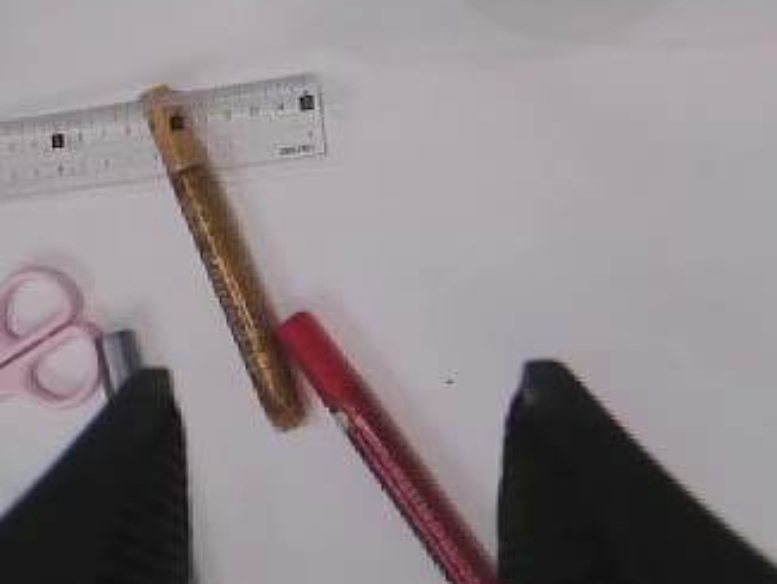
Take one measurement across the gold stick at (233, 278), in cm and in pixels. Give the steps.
True span ≈ 12.8 cm
Endpoints: (156, 88), (294, 426)
Span in pixels = √((294 − 156)² + (426 − 88)²) = 365 px
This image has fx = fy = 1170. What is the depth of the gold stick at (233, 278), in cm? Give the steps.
Depth = focal length × true span / span in pixels = 1170 × 12.8 / 365 = 41.0 cm
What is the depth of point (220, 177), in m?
0.422
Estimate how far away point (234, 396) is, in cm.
41.9
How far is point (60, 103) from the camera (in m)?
0.441
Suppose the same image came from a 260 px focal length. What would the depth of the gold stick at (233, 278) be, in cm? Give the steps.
Depth = focal length × true span / span in pixels = 260 × 12.8 / 365 = 9.1 cm
